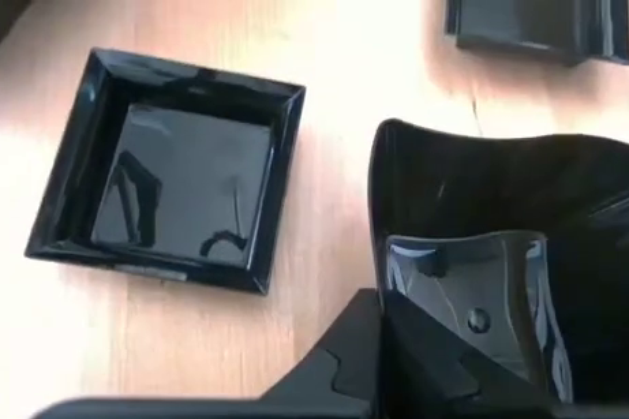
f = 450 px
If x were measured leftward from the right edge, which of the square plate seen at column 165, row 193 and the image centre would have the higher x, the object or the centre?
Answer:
the object
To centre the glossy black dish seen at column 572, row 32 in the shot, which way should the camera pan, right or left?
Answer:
right
